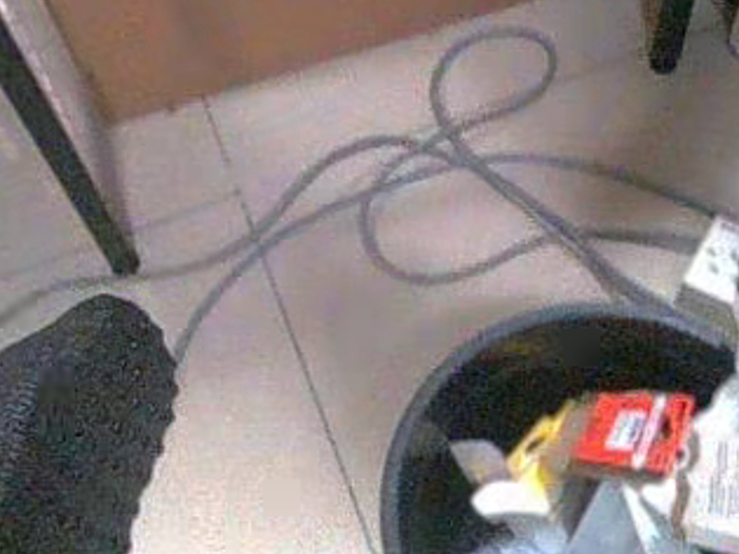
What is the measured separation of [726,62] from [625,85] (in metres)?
0.11

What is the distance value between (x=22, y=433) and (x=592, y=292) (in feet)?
2.65

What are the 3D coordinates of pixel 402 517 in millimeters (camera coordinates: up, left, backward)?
(-133, -19, -531)

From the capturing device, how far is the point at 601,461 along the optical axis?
55.2 centimetres

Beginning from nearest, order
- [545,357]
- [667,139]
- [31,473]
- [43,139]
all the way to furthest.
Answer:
[31,473] < [545,357] < [43,139] < [667,139]

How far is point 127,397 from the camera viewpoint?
3.66 inches

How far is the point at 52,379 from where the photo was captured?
3.04 inches

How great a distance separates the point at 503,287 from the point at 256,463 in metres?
0.27

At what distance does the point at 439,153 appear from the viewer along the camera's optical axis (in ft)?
3.06

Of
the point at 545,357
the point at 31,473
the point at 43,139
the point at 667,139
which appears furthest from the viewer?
the point at 667,139

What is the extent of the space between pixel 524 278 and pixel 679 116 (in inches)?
9.56

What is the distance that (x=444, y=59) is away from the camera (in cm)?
99.4

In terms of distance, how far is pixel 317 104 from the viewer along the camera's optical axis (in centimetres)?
97.7

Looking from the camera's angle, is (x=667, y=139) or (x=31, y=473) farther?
(x=667, y=139)

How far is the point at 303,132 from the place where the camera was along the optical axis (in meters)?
0.96

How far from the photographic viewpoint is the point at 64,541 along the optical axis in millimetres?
76

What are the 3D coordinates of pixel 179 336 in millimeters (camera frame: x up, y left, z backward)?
(-53, 169, -858)

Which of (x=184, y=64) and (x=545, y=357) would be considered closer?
(x=545, y=357)

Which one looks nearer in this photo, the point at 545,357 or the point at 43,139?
the point at 545,357

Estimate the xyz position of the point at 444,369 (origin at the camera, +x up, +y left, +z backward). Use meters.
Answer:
(-0.053, -0.044, -0.552)

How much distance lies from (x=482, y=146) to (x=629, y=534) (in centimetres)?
48.8

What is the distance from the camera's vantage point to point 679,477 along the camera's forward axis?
0.48 meters

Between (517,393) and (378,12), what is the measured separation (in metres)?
0.50
